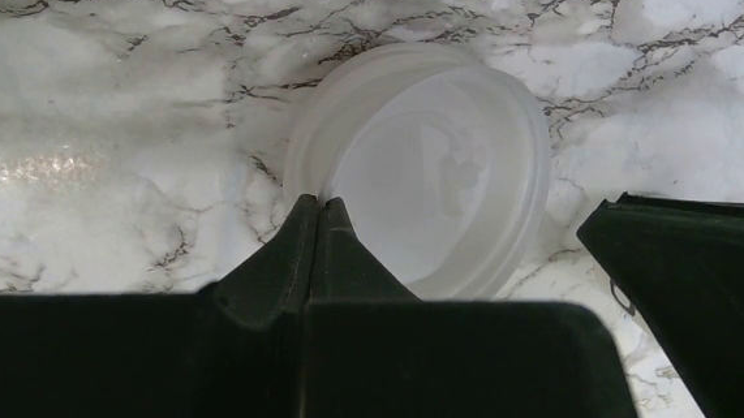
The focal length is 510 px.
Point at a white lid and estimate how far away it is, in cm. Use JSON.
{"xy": [428, 138], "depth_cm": 16.3}
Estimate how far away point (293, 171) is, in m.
0.20
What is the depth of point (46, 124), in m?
0.18
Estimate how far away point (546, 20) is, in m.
0.22
